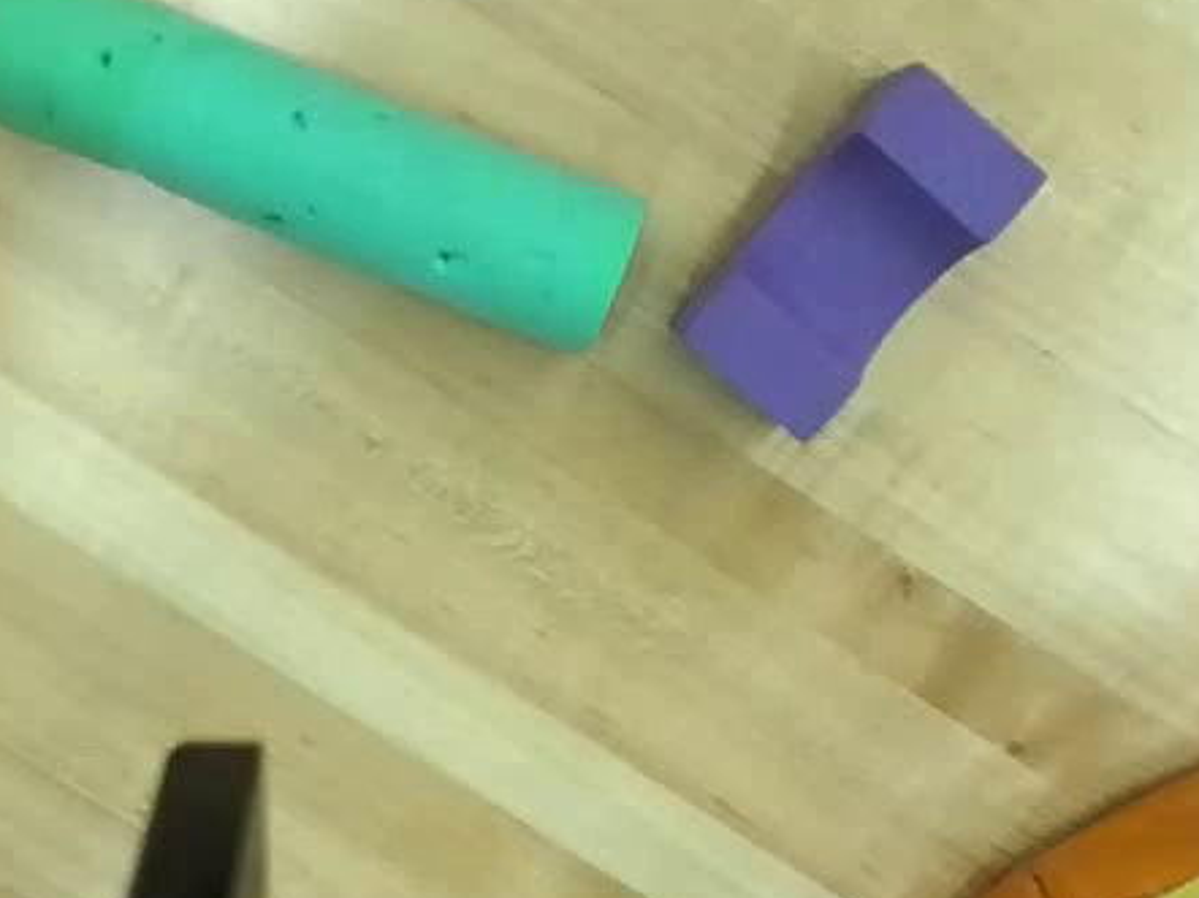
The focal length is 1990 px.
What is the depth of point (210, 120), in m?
0.44
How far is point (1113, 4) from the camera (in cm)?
45.6
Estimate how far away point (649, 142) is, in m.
0.47
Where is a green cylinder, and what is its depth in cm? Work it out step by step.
Pixel: (90, 71)
Edge pixels: (263, 228), (325, 75)
Size in pixels = √((325 - 263)² + (228 - 75)²) = 165 px
True size ≈ 3.7 cm
Distance from the camera = focal length × true size / size in pixels = 1990 × 3.7 / 165 = 44.6 cm
